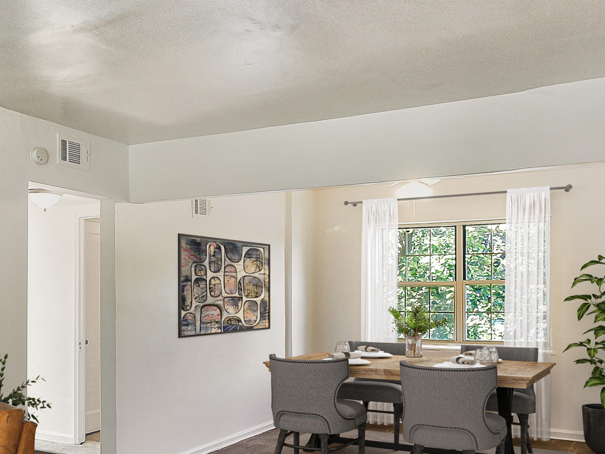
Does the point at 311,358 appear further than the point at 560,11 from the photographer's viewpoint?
Yes

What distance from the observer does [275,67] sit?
3.64 m

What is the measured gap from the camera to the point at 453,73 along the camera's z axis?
12.7 ft

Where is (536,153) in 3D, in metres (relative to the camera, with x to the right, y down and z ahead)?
(1.18, -0.36, 4.18)

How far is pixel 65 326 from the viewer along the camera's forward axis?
607 centimetres

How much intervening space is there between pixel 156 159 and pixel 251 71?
1756mm

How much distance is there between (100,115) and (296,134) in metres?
1.22

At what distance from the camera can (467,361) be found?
562 centimetres

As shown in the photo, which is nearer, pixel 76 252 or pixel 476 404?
pixel 476 404

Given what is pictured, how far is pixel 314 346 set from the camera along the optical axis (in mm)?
8005

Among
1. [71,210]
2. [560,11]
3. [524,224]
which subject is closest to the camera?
[560,11]

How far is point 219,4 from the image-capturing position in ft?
9.38

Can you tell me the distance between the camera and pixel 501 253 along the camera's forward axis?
7384 millimetres

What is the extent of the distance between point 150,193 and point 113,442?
70.1 inches

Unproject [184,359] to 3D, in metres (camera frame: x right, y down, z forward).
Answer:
(-0.94, 1.04, 5.72)

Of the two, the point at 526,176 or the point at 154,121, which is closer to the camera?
the point at 154,121

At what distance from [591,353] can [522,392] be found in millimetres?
920

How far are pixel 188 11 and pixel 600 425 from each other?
5.04 metres

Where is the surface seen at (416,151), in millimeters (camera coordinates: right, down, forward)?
(617, -410, 4459)

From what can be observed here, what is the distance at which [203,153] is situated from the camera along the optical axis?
5073 mm

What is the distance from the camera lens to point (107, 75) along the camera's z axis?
365cm

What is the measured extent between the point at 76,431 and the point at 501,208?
4386 mm

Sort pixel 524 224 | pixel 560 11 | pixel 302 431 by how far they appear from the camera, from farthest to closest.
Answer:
pixel 524 224, pixel 302 431, pixel 560 11
